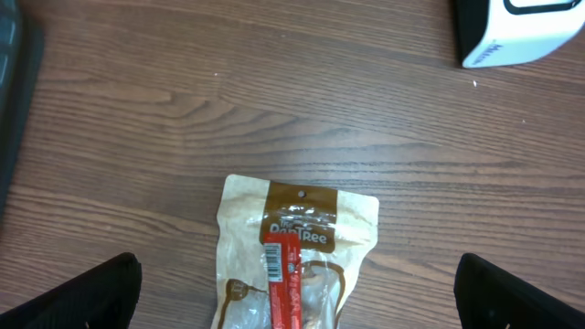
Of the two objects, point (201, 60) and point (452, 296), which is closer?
point (452, 296)

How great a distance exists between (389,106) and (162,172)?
0.797ft

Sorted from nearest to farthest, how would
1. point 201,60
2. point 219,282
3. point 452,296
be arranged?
1. point 452,296
2. point 219,282
3. point 201,60

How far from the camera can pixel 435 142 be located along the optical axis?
0.308m

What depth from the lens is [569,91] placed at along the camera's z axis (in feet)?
1.034

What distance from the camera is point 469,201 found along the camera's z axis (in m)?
0.304

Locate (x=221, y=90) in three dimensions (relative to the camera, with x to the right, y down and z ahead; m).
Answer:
(-0.074, -0.078, 0.306)

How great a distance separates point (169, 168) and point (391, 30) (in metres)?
0.273

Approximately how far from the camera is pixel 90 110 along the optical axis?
30.2 centimetres

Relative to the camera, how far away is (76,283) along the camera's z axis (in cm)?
7.1

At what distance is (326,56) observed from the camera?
0.312 metres

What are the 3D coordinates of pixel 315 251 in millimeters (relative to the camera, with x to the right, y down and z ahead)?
(20, 77, 266)

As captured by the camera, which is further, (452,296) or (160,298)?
(160,298)

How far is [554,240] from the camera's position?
30.4 centimetres

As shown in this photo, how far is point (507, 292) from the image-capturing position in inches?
2.67

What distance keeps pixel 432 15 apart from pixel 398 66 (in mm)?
69

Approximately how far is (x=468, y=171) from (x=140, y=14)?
381 mm

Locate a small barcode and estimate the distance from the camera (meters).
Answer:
(273, 260), 0.260 meters
